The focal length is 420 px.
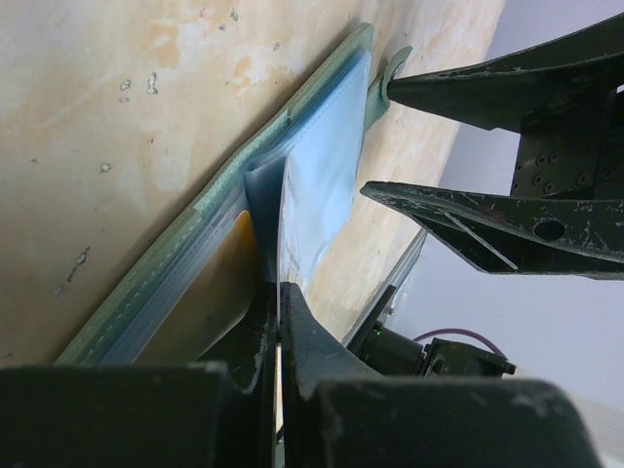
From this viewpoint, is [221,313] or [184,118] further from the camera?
[221,313]

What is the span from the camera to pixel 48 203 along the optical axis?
0.231ft

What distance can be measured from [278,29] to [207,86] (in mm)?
31

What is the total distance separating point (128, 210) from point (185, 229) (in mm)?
17

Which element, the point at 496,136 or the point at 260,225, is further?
the point at 496,136

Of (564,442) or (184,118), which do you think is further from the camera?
(184,118)

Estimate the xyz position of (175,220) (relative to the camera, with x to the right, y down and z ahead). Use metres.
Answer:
(-0.035, -0.003, 0.104)

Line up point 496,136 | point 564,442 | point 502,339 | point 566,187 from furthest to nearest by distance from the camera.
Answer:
point 502,339, point 496,136, point 566,187, point 564,442

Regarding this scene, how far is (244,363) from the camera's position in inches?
2.98

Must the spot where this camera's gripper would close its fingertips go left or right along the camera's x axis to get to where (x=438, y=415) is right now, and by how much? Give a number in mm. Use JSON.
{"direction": "right", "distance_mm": 21}

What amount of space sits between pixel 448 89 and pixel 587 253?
8.9 cm

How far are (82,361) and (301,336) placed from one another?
0.048 metres

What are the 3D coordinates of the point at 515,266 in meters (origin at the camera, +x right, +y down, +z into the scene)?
(0.091, 0.015, 0.196)

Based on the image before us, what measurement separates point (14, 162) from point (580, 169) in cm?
19.7

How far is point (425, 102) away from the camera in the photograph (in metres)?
0.205

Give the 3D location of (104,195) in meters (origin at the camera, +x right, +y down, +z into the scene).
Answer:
(-0.042, -0.008, 0.081)

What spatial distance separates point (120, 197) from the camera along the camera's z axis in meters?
0.085

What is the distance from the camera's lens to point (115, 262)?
0.091 m

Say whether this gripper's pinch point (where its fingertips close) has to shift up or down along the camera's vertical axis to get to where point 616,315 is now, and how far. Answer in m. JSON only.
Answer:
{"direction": "down", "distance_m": 0.104}

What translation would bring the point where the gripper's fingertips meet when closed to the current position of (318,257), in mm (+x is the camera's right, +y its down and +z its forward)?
(15, -8, 57)

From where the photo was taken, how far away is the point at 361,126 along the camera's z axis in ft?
0.607

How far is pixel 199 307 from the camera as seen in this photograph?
0.124 m

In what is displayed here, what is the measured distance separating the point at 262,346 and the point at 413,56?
214 millimetres

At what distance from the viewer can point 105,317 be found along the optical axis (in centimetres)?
9.0

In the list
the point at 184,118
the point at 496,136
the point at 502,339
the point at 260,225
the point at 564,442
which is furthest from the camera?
the point at 502,339

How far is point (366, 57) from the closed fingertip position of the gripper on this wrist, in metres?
0.091

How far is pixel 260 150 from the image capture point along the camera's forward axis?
0.123m
